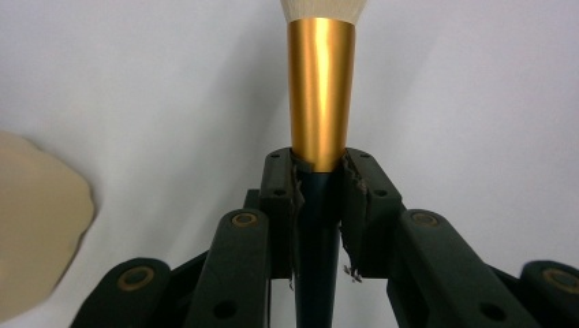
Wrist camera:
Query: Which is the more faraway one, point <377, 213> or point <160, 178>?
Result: Point <160, 178>
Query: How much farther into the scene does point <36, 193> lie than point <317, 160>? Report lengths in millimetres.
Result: About 40 mm
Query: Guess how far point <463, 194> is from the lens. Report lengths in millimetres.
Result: About 152 mm
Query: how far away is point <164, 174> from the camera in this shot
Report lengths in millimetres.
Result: About 169 mm
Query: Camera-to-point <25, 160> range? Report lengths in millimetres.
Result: About 147 mm
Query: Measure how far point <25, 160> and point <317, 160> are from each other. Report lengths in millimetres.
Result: About 152 mm
